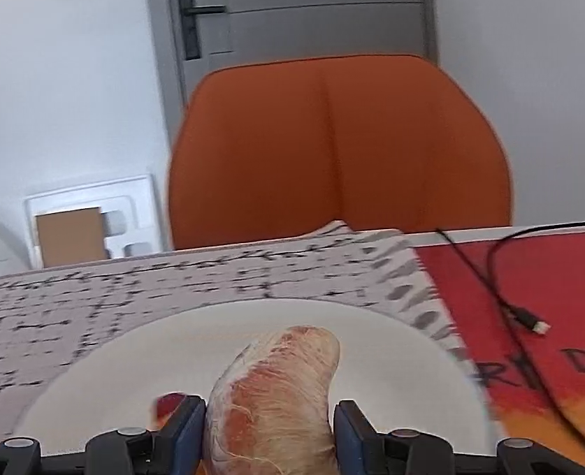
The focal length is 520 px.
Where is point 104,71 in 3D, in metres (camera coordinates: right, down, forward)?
(-0.589, -0.538, 1.530)

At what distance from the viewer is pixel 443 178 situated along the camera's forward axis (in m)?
0.718

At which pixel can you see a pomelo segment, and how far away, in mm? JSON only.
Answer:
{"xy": [279, 438], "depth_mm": 111}

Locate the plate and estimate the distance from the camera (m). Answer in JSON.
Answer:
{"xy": [133, 375], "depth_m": 0.260}

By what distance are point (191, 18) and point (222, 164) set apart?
103.6cm

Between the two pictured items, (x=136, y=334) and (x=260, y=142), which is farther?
(x=260, y=142)

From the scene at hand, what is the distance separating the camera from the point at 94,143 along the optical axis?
160.5cm

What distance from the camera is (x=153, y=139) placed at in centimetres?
162.1

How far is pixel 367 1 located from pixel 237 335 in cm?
150.2

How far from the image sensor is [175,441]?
95mm

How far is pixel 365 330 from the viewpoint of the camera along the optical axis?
26.5cm

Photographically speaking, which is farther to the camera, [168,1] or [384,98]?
[168,1]

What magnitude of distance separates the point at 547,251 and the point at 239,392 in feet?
1.266

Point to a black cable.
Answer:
(524, 312)

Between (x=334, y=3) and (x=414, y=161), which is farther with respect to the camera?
(x=334, y=3)

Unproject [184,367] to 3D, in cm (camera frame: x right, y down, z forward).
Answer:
(-5.8, 6.9, 27.1)

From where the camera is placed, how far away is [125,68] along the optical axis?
153.4 cm

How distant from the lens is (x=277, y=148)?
710 millimetres

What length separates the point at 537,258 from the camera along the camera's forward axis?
1.346 feet

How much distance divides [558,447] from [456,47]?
4.715ft
